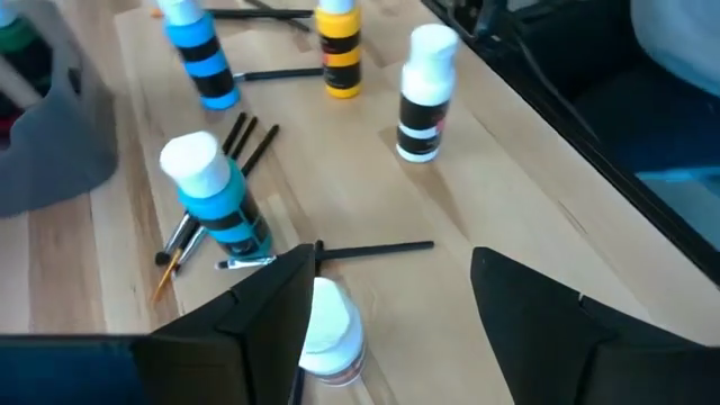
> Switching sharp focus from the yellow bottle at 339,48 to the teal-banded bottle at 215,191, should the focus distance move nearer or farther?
nearer
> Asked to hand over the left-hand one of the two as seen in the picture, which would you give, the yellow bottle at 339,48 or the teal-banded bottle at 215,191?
the teal-banded bottle
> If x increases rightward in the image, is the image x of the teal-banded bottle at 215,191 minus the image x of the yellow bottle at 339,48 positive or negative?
negative
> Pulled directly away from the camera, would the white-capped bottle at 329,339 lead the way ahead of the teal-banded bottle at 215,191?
no
